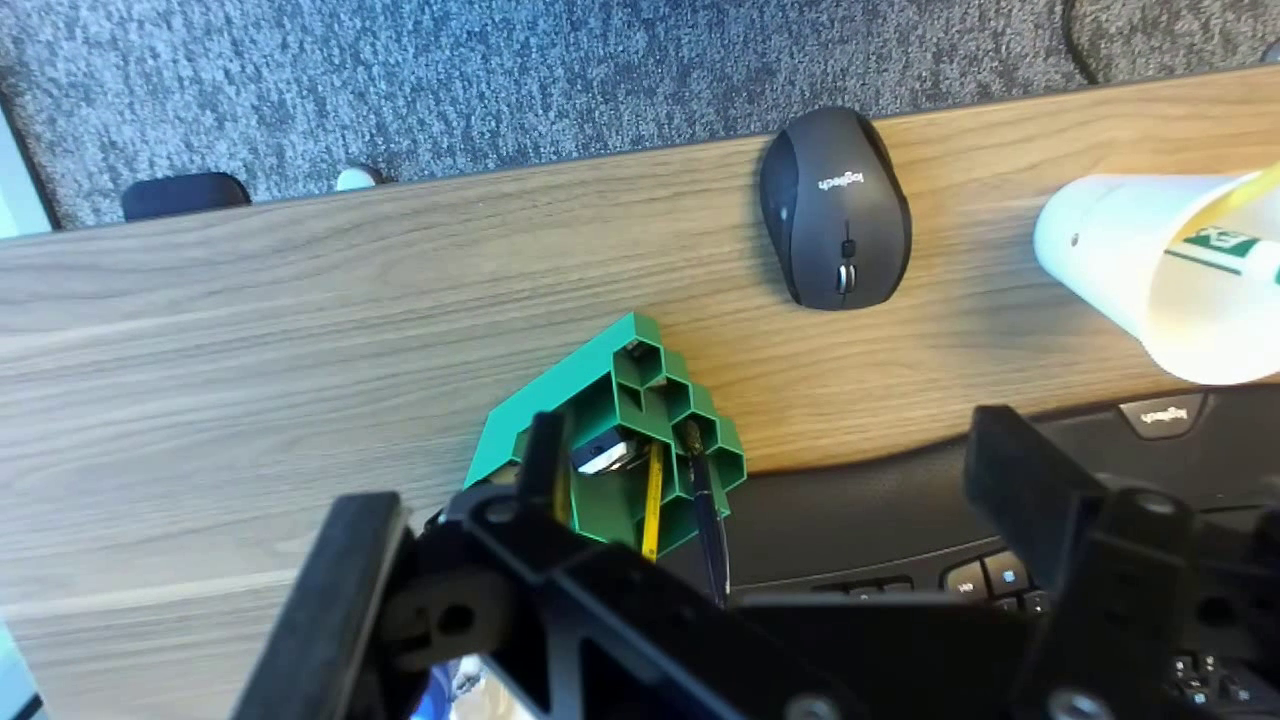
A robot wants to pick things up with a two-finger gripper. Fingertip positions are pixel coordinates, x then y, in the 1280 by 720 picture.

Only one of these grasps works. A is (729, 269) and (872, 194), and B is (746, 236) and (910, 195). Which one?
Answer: B

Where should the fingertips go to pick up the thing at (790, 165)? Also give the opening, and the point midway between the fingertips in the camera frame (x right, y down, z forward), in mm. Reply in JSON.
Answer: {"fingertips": [[748, 243], [909, 187]], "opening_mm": 85, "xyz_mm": [98, -74, 377]}

